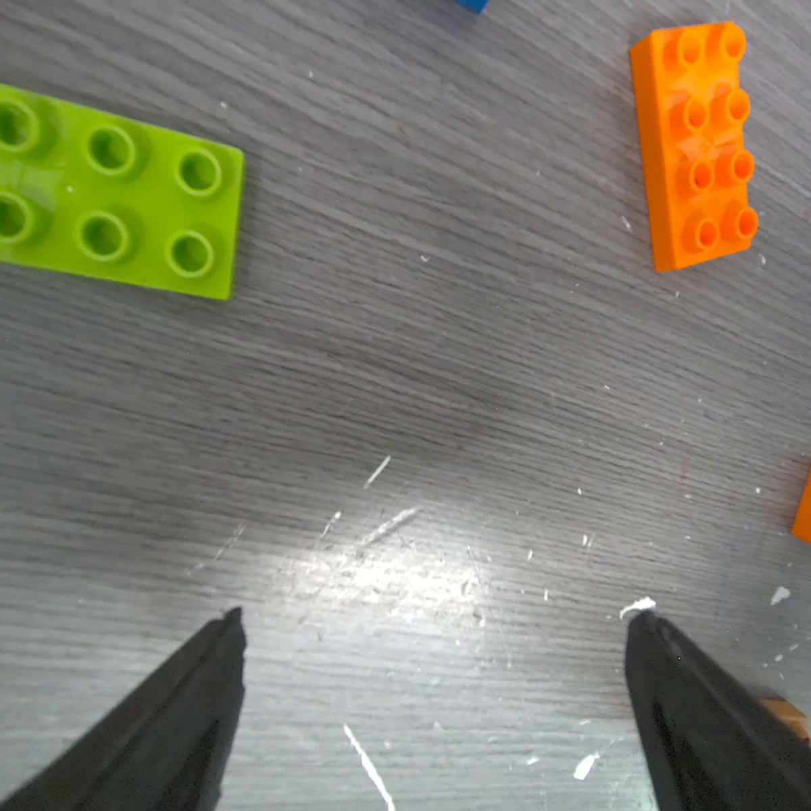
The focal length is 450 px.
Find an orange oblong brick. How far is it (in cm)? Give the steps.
Pixel: (694, 148)
Opposite edges: (641, 152), (743, 141)
Span in the image = √((743 − 641)² + (152 − 141)²) = 103 px
Actual span ≈ 3.3 cm
Depth = focal length × actual span / span in the image = 450 × 3.3 / 103 = 14.4 cm
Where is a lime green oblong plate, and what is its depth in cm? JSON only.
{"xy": [47, 176], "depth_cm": 8.9}
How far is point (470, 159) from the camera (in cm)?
12.6
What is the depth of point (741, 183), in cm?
14.0
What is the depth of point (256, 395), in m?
0.116
